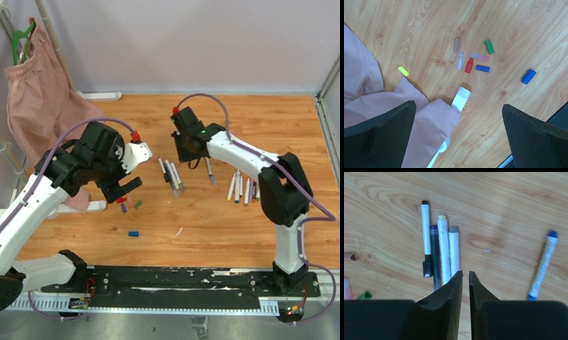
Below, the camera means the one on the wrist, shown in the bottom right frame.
> Which way to the loose pen caps near (344, 288) from the tool tip, left or right?
Left.
> Horizontal alignment with the blue pen near (542, 265) requires moving which way, left or right?
Right.
> how far ahead along the gripper direction is the blue pen near (542, 265)
36 mm.
